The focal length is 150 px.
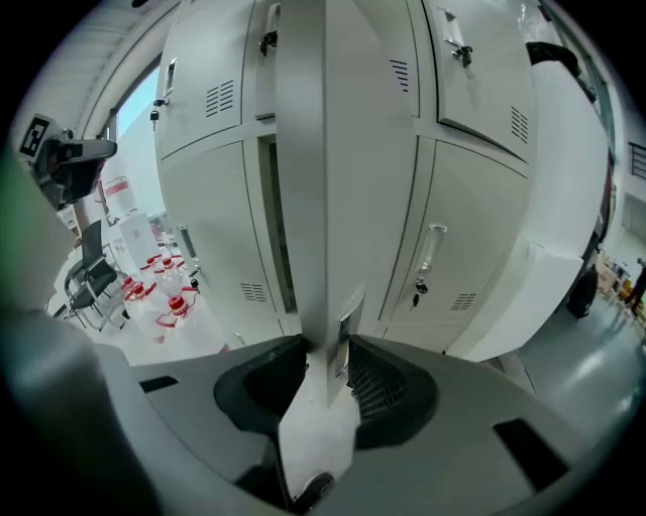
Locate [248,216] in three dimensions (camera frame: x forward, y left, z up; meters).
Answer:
(0.291, 0.157, 0.089)

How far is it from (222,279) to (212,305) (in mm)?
180

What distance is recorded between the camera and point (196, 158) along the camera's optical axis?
23.3 centimetres

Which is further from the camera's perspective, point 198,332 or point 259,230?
point 198,332

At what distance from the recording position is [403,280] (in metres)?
0.324

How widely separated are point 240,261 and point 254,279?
0.060 metres

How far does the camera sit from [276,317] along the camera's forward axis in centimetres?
45.0

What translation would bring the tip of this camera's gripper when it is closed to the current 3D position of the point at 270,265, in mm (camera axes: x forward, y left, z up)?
(240, 121, 37)

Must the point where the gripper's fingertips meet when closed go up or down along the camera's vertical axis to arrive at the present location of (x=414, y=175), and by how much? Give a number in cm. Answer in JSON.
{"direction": "up", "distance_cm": 19.3}

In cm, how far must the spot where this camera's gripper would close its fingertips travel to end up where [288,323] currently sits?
39.4

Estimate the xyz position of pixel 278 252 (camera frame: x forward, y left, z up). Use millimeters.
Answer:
(350, 109, 15)

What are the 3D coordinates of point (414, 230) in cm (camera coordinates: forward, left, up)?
(26.2, -17.0, 5.4)

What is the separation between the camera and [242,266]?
36.0 cm

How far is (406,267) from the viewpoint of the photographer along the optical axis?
0.306 metres

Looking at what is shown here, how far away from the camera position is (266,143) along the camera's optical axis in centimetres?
23.5

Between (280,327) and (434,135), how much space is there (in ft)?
2.029

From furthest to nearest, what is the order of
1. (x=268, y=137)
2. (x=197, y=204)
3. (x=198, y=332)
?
(x=198, y=332) → (x=197, y=204) → (x=268, y=137)

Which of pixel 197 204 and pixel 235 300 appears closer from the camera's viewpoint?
pixel 197 204

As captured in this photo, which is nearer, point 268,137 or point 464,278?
point 268,137

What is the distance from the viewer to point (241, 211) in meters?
0.286

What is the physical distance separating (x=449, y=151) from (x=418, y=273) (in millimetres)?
251

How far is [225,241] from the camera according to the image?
0.327m

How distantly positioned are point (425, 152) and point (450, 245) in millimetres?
191

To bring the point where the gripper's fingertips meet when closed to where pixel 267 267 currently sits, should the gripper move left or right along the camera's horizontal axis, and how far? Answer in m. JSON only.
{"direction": "left", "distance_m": 0.128}

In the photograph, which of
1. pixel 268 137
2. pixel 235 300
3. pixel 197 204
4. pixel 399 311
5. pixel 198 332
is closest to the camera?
pixel 268 137

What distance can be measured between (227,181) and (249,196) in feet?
0.194

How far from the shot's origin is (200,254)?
14.02 inches
